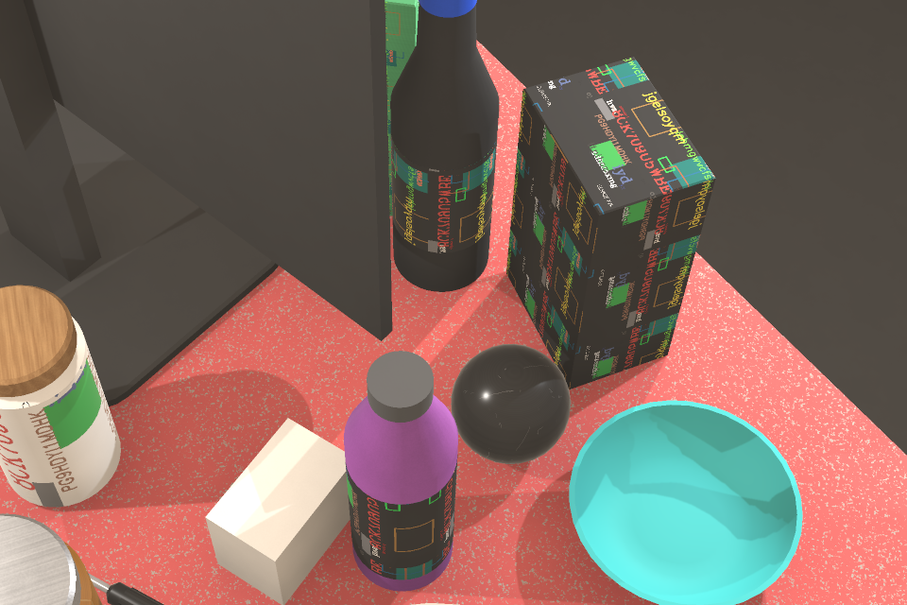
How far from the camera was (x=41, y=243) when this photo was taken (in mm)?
838

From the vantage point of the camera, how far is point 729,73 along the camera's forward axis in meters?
2.24

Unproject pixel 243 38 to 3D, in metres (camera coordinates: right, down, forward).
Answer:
(-0.085, -0.107, 0.567)

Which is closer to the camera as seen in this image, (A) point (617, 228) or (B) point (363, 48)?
(B) point (363, 48)

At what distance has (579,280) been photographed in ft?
2.45

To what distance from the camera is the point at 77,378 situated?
0.70 metres

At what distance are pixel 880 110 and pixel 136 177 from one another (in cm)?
158.1

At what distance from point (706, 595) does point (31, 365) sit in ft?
1.20

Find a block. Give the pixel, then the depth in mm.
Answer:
[282, 511], 713 mm

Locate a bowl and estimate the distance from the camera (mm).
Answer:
(685, 504), 779 mm

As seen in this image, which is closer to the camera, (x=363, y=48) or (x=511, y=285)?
(x=363, y=48)

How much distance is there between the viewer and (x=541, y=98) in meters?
0.73

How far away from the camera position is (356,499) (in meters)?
0.69

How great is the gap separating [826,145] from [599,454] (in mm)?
1496

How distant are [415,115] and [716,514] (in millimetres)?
275

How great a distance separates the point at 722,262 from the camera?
201.8cm

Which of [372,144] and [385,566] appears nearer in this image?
[372,144]

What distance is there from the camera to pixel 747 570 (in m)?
0.75

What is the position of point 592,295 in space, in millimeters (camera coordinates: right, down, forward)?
(75, -4, 749)
